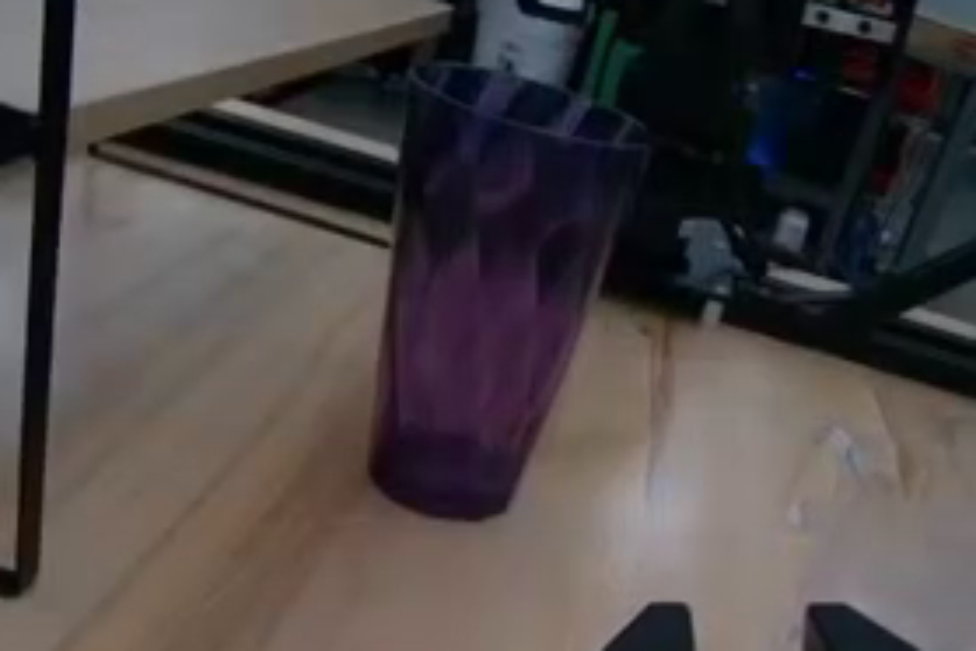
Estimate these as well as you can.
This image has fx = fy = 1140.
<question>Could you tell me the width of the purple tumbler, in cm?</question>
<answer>about 7.2 cm</answer>
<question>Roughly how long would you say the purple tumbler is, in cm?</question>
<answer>about 16.9 cm</answer>
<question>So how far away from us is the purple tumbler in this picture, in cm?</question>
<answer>about 37.2 cm</answer>
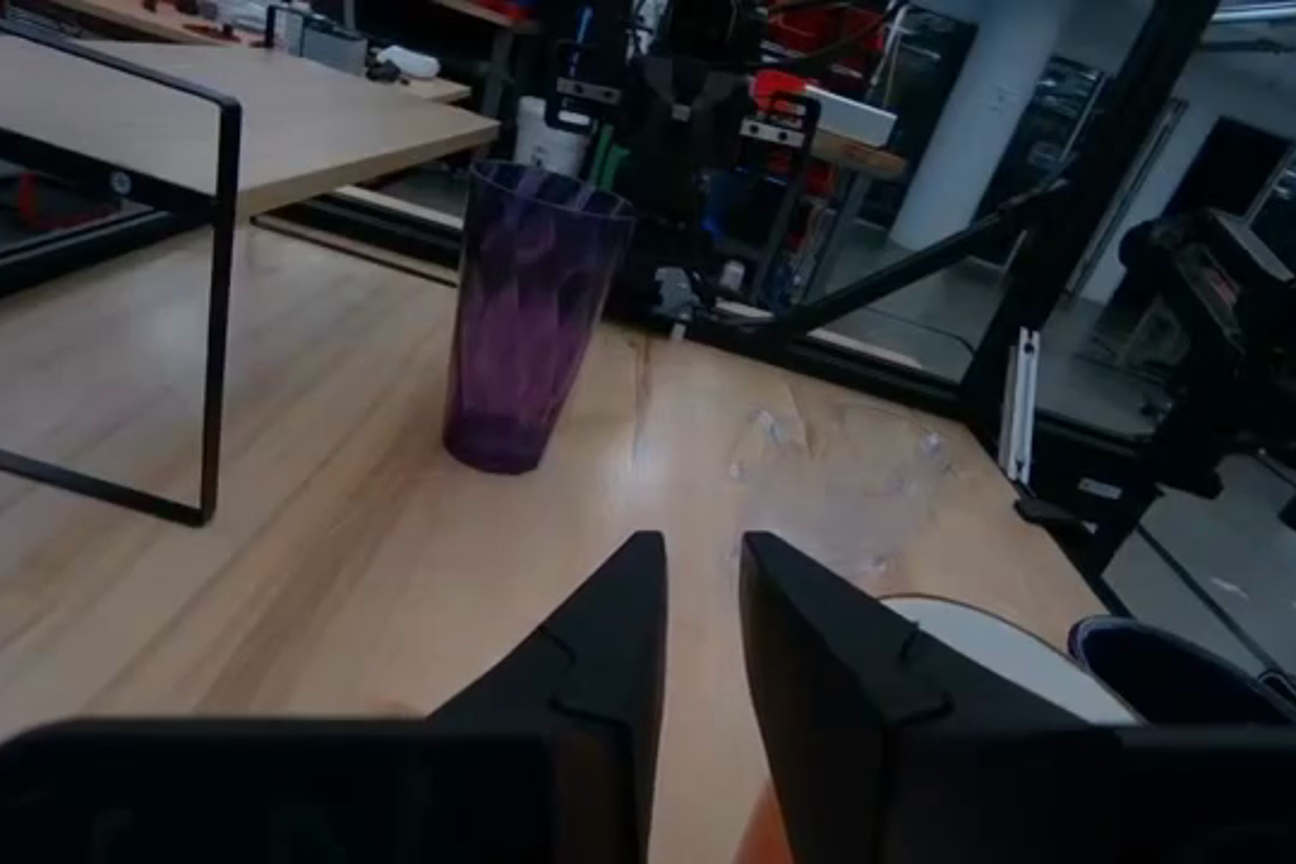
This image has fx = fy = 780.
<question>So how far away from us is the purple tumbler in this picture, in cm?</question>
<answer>about 37.1 cm</answer>
